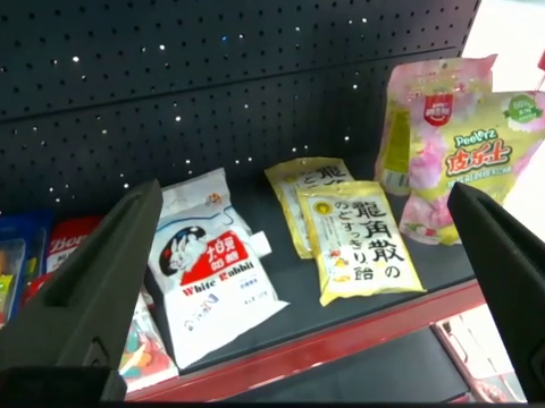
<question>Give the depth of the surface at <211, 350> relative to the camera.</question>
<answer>41.5cm</answer>
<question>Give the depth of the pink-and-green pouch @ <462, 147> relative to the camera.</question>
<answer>44.3cm</answer>
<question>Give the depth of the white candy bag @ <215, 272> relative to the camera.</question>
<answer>44.7cm</answer>
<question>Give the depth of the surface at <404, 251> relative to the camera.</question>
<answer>49.4cm</answer>
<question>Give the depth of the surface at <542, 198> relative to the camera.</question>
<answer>54.3cm</answer>
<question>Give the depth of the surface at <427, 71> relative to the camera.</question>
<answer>48.0cm</answer>
